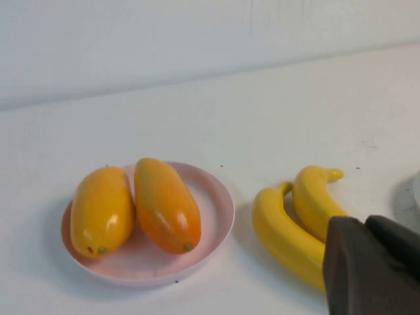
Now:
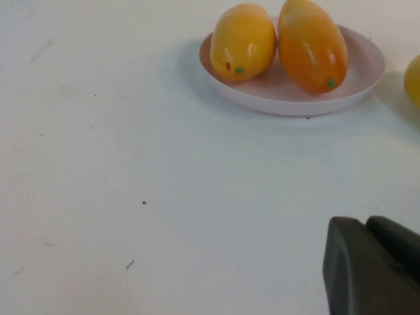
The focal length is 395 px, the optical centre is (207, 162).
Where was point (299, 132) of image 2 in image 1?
[169, 299]
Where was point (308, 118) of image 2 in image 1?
[177, 281]
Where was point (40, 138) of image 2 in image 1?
out of view
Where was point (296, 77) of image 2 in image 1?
[158, 242]
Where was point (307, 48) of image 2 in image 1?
[161, 219]
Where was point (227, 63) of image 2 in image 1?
[88, 247]
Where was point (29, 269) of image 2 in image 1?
out of view
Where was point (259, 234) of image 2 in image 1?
out of view
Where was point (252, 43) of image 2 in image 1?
[110, 219]
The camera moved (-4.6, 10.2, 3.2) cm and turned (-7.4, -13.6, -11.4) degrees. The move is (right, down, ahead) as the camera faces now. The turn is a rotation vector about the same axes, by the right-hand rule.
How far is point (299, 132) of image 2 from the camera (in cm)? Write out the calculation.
Same point in image 1: (169, 299)
Lens distortion: small
Without the rotation = (169, 299) rotated by (7.4, 13.6, 11.4) degrees = (242, 243)
Disparity in y = 243 - 132 = 111 px
Pixels from centre = 243 - 162 = 81 px
Depth = (focal length × move down - pixels from centre × move ahead) / disparity = (395 × 10.2 - 81 × 3.2) / 111 = (4029 - 259.2) / 111 = 3769.8 / 111 = 34.0 cm
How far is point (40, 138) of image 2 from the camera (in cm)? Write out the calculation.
Same point in image 1: out of view, so can't triangulate
Estimated depth ≈ 34.2 cm
